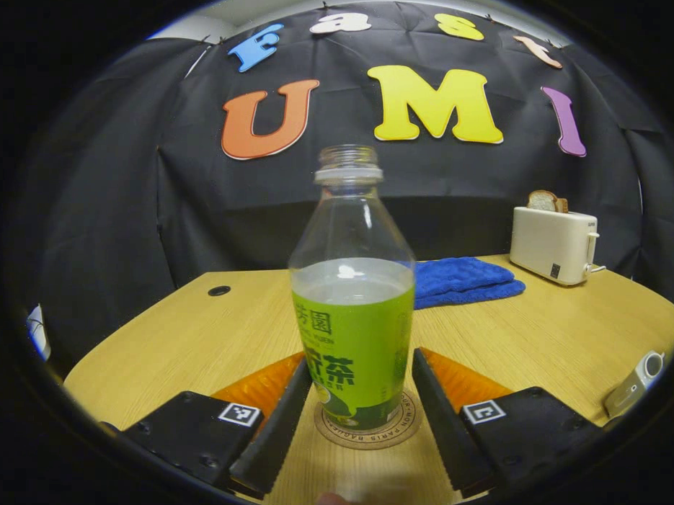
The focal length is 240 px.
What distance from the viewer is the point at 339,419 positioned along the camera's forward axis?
0.11 meters

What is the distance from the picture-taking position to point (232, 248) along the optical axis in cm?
58.7

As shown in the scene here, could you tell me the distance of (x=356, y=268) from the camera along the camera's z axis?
9.3 centimetres

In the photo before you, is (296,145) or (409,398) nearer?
(409,398)

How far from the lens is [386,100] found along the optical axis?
0.45 m

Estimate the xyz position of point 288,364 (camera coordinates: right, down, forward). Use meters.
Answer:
(-0.031, 0.077, 0.124)

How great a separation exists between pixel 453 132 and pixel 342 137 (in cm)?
27.5

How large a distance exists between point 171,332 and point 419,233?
543 millimetres

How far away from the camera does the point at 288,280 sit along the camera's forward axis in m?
0.47

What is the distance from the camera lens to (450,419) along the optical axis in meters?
0.06

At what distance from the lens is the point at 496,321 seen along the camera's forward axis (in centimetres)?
23.5

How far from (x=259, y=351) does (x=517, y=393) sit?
0.25m

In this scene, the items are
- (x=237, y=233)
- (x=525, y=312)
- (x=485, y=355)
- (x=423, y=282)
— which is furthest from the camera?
(x=237, y=233)

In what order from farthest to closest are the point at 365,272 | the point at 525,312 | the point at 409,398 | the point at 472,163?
the point at 472,163
the point at 525,312
the point at 409,398
the point at 365,272

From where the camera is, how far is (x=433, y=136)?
45.3cm

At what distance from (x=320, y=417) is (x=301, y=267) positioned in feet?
0.47

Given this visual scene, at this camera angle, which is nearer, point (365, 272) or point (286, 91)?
point (365, 272)

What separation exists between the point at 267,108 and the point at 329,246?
2.080ft

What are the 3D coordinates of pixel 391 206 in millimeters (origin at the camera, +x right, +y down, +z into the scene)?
(120, -118, 493)

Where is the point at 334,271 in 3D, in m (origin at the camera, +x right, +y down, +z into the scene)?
(-0.001, 0.009, 0.094)

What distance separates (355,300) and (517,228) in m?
0.52

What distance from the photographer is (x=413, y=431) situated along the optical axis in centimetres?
10.9
